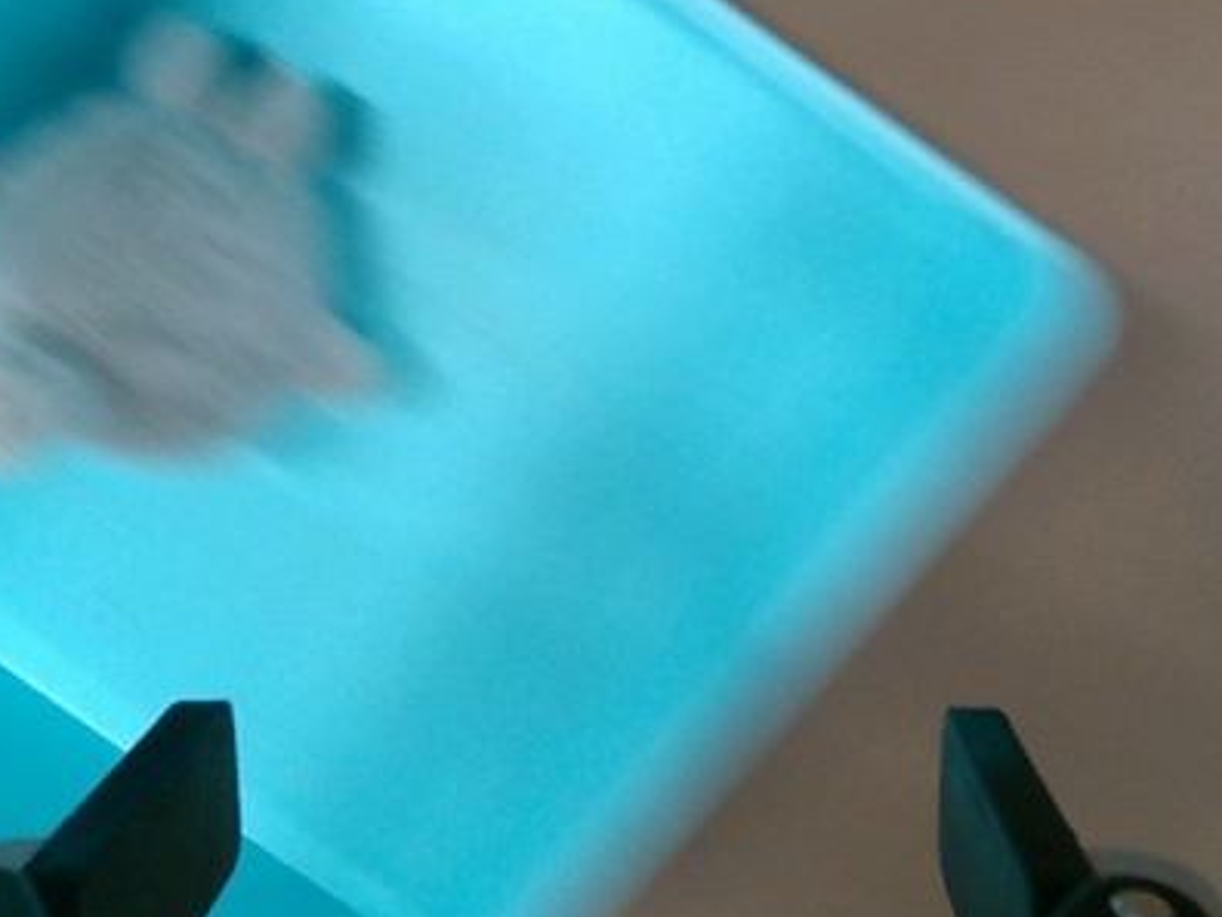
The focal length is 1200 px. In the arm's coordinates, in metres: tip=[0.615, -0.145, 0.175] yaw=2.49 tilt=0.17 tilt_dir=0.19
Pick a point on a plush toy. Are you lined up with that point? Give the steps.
Plush toy: pixel (143, 285)
Going straight down, the gripper lands at: (699, 408)
Error right in the picture ≈ -0.126 m
Error up in the picture ≈ 0.046 m
Picture right, in the arm's axes = (cos(yaw), sin(yaw)) = (cos(2.49), sin(2.49)) = (-0.795, 0.606)
Picture up, in the arm's axes = (-sin(yaw), cos(yaw)) = (-0.606, -0.795)
Move = error right × picture right + error up × picture up = -0.126 × (-0.795, 0.606) + 0.046 × (-0.606, -0.795) = (0.072, -0.113) m
New position = tip + move = (0.615, -0.145) + (0.072, -0.113) = (0.687, -0.258) m
Length of the move = √(0.072² + (-0.113)²) = 0.134 m
Lined up (within 0.02 m)? 0.134 ≥ 0.02, so no
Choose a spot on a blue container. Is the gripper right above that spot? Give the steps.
Blue container: pixel (720, 347)
Going straight down, the gripper lands at: (699, 408)
Error right in the picture ≈ 0.007 m
Error up in the picture ≈ 0.018 m
Picture right, in the arm's axes = (cos(yaw), sin(yaw)) = (cos(2.49), sin(2.49)) = (-0.795, 0.606)
Picture up, in the arm's axes = (-sin(yaw), cos(yaw)) = (-0.606, -0.795)
Move = error right × picture right + error up × picture up = 0.007 × (-0.795, 0.606) + 0.018 × (-0.606, -0.795) = (-0.016, -0.010) m
New position = tip + move = (0.615, -0.145) + (-0.016, -0.010) = (0.599, -0.155) m
Length of the move = √((-0.016)² + (-0.010)²) = 0.019 m
Lined up (within 0.02 m)? 0.019 < 0.02, so yes
